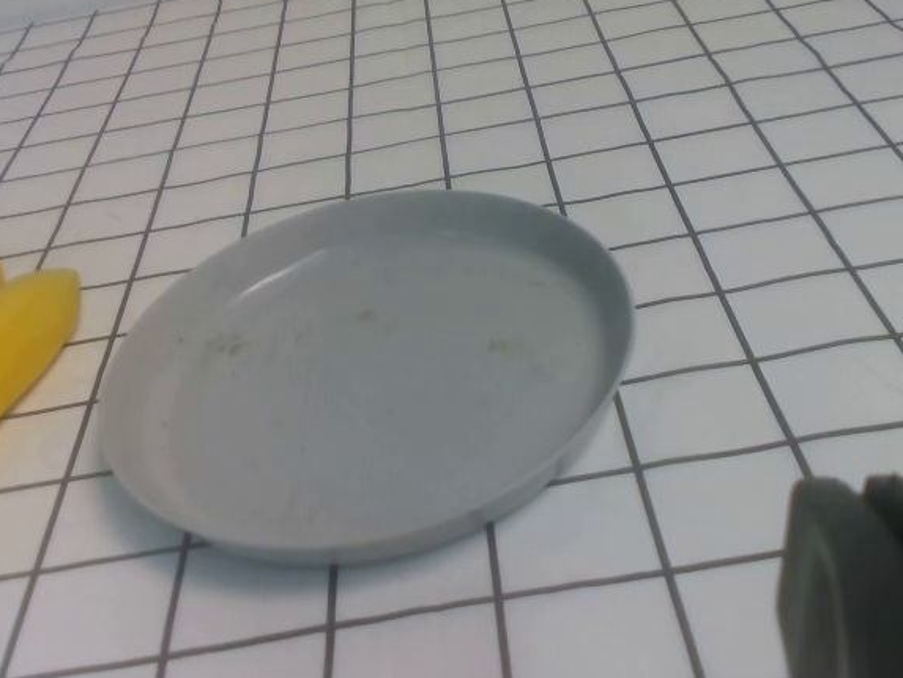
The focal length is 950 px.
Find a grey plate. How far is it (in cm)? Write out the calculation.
Location: (366, 372)
Opposite edges: (101, 451), (634, 309)
Apparent size = √((634 - 101)² + (451 - 309)²) = 552 px
Real size ≈ 18.8 cm
Distance = focal length × real size / apparent size = 950 × 18.8 / 552 = 32.4 cm
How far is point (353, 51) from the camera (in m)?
0.594
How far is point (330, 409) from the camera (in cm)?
34.1
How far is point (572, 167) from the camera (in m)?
0.451
